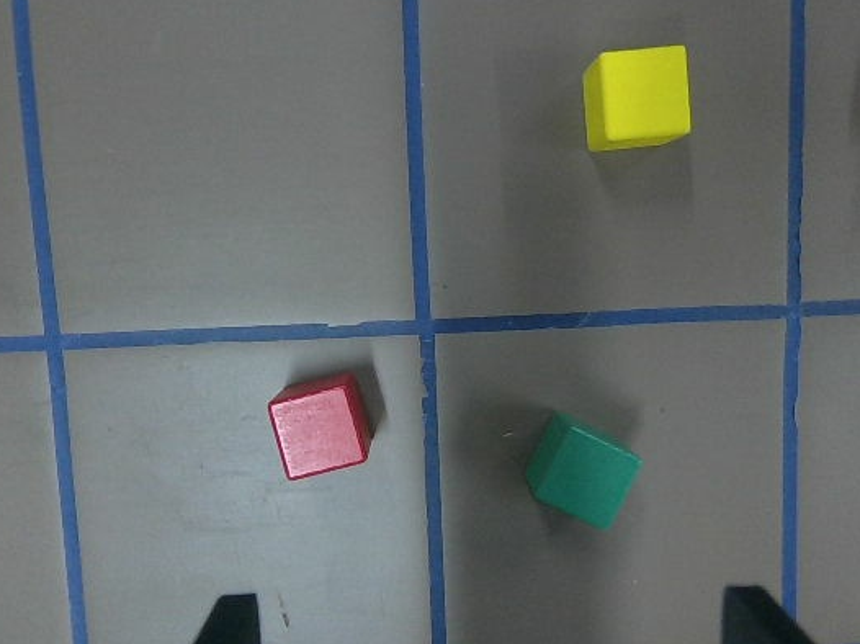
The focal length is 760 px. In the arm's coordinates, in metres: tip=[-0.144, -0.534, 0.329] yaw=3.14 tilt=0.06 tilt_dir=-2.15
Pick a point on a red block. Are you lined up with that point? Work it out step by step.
Red block: at (318, 417)
Where the gripper would land: (432, 393)
Gap right in the picture ≈ -0.068 m
Gap up in the picture ≈ -0.006 m
Picture right, in the arm's axes = (cos(yaw), sin(yaw)) = (cos(3.14), sin(3.14)) = (-1.000, 0.002)
Picture up, in the arm's axes = (-sin(yaw), cos(yaw)) = (-0.002, -1.000)
Move = gap right × picture right + gap up × picture up = -0.068 × (-1.000, 0.002) + (-0.006) × (-0.002, -1.000) = (0.068, 0.006) m
New position = tip + move = (-0.144, -0.534) + (0.068, 0.006) = (-0.076, -0.528) m
Distance to move = √(0.068² + 0.006²) = 0.068 m
Lined up (within 0.02 m)? 0.068 ≥ 0.02, so no
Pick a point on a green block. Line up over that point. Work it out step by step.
Green block: at (582, 471)
Where the gripper would land: (432, 393)
Gap right in the picture ≈ 0.086 m
Gap up in the picture ≈ -0.043 m
Picture right, in the arm's axes = (cos(yaw), sin(yaw)) = (cos(3.14), sin(3.14)) = (-1.000, 0.002)
Picture up, in the arm's axes = (-sin(yaw), cos(yaw)) = (-0.002, -1.000)
Move = gap right × picture right + gap up × picture up = 0.086 × (-1.000, 0.002) + (-0.043) × (-0.002, -1.000) = (-0.086, 0.043) m
New position = tip + move = (-0.144, -0.534) + (-0.086, 0.043) = (-0.230, -0.491) m
Distance to move = √((-0.086)² + 0.043²) = 0.096 m
Lined up before the move (within 0.02 m)? 0.096 ≥ 0.02, so no
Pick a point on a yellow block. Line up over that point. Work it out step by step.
Yellow block: at (638, 95)
Where the gripper would land: (432, 393)
Gap right in the picture ≈ 0.119 m
Gap up in the picture ≈ 0.173 m
Picture right, in the arm's axes = (cos(yaw), sin(yaw)) = (cos(3.14), sin(3.14)) = (-1.000, 0.002)
Picture up, in the arm's axes = (-sin(yaw), cos(yaw)) = (-0.002, -1.000)
Move = gap right × picture right + gap up × picture up = 0.119 × (-1.000, 0.002) + 0.173 × (-0.002, -1.000) = (-0.119, -0.173) m
New position = tip + move = (-0.144, -0.534) + (-0.119, -0.173) = (-0.263, -0.707) m
Distance to move = √((-0.119)² + (-0.173)²) = 0.210 m
Lined up before the move (within 0.02 m)? 0.210 ≥ 0.02, so no
